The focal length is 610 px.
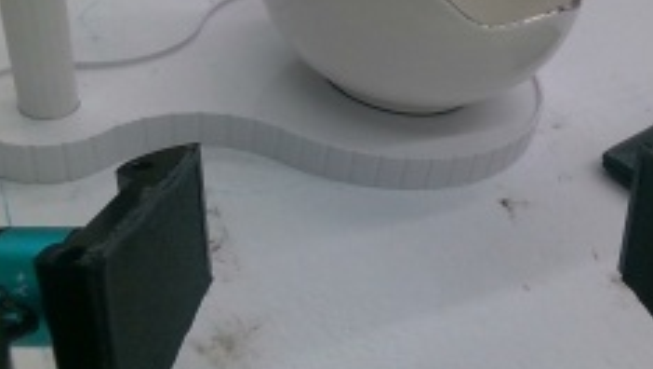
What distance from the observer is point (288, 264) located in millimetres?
202

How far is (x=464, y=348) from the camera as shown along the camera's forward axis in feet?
0.61

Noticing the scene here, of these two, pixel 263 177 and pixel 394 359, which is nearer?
pixel 394 359

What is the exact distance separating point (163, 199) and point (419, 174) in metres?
0.17

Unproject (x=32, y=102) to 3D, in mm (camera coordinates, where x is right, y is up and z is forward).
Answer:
(-103, 29, 218)

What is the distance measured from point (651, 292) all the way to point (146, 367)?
0.08 m

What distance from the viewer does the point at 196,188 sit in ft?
0.32

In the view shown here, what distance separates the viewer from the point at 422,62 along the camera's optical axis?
21.3 cm

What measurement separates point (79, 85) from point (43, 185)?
0.158 feet

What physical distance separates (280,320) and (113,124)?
0.317ft

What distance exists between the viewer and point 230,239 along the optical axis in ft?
0.68

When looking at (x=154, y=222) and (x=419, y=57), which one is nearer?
(x=154, y=222)

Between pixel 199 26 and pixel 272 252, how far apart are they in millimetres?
136

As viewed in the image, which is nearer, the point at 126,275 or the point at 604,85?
the point at 126,275

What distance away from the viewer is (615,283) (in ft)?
0.71

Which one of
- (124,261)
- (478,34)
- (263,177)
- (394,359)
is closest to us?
(124,261)

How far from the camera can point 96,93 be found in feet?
0.78

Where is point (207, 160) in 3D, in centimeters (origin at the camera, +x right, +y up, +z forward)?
(-4.5, 0.9, 23.6)

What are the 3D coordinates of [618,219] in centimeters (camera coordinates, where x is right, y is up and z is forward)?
(12.1, -1.4, 24.4)

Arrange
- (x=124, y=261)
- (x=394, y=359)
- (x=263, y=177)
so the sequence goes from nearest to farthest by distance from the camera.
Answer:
(x=124, y=261) → (x=394, y=359) → (x=263, y=177)

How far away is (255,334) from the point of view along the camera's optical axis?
18.0cm

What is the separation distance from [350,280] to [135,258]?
0.13 meters

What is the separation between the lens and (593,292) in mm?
210
